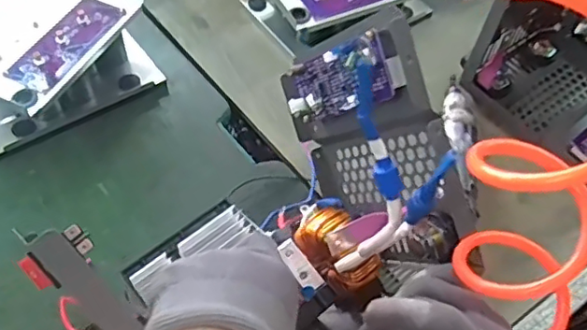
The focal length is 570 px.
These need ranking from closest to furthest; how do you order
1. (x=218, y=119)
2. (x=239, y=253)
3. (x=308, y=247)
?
(x=239, y=253), (x=308, y=247), (x=218, y=119)

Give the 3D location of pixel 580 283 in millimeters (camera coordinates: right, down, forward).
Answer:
(256, 107, 523)

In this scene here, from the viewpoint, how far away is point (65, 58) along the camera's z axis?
1.821 feet

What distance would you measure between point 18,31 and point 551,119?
22.35 inches

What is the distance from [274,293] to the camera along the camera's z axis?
29.7 cm

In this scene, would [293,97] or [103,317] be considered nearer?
[103,317]

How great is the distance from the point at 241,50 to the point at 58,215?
11.74 inches

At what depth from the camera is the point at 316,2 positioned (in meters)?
0.648

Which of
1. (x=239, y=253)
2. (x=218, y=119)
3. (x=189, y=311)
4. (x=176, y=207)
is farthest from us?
(x=218, y=119)

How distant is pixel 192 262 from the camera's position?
0.309m

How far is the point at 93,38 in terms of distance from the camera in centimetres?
57.2

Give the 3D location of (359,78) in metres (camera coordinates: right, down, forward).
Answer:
(0.045, -0.060, 0.412)

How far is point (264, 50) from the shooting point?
27.30 inches

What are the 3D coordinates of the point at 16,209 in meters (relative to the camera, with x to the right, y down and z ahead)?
(-0.262, 0.042, 0.521)

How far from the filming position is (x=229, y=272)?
0.979 ft

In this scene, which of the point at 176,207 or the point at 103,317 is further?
the point at 176,207

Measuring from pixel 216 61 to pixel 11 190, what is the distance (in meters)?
0.279

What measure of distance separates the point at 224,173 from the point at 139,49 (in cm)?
20.0

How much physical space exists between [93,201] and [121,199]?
0.085 feet

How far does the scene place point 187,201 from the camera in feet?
1.759

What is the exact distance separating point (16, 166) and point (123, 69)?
160mm

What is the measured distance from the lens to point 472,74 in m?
0.637
